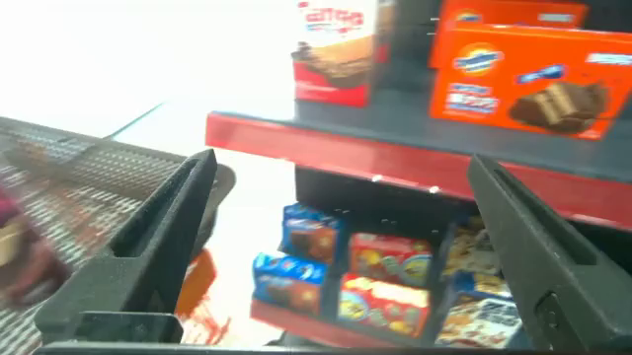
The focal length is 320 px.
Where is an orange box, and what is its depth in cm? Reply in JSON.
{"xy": [536, 79], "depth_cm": 32.0}
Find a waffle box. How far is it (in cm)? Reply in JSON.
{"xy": [334, 53], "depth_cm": 36.0}
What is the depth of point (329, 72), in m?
0.37
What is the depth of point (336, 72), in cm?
37.2
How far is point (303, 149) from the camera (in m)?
0.36
